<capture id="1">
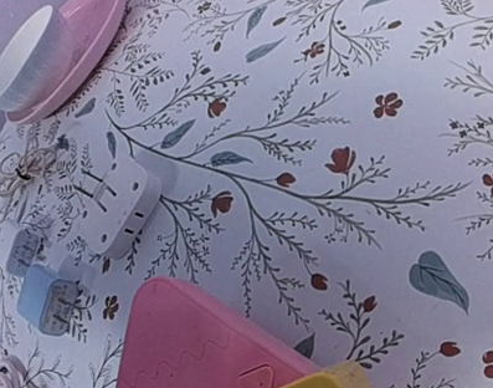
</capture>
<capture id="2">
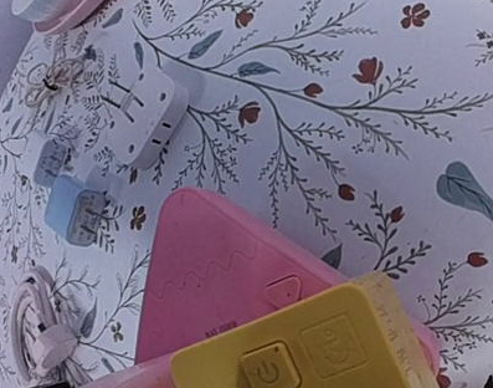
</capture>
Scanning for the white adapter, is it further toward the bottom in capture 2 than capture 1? no
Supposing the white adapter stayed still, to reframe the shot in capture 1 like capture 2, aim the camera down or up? down
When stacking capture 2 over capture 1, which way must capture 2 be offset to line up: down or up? down
